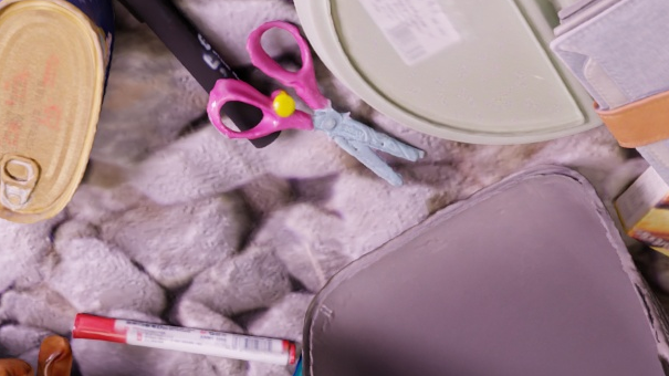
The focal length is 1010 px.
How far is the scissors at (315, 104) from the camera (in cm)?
55.9
